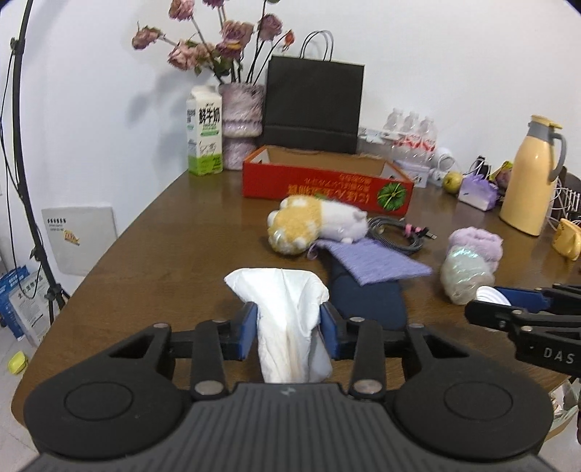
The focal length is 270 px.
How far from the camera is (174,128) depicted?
752mm

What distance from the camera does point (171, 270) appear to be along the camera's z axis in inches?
11.68

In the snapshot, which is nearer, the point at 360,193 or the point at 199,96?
the point at 360,193

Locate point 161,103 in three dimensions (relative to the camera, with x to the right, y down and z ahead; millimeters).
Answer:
(-402, -438, 708)

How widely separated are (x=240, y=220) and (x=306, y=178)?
5.82 inches

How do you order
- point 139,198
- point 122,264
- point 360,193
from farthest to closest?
1. point 139,198
2. point 360,193
3. point 122,264

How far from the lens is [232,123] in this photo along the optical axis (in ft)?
2.127

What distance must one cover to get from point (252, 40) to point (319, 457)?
0.885 metres

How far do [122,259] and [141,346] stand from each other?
278mm

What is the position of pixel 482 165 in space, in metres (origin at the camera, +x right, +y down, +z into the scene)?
(0.739, -0.291, 0.814)

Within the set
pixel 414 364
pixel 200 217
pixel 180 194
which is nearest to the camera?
pixel 414 364

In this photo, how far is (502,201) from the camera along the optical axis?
2.322 ft

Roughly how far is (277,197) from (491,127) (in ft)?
3.091

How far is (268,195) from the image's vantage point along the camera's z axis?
1.688ft

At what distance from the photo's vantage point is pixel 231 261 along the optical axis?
1.061ft

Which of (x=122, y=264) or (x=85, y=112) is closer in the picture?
(x=122, y=264)

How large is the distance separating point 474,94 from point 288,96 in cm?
71.8

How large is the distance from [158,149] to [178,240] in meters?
0.583

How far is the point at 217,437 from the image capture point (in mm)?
42

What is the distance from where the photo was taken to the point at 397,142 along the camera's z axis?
76.4cm

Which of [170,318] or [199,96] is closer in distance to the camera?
[170,318]

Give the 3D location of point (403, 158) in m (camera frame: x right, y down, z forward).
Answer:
(0.371, -0.268, 0.792)

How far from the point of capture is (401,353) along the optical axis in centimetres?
9.2
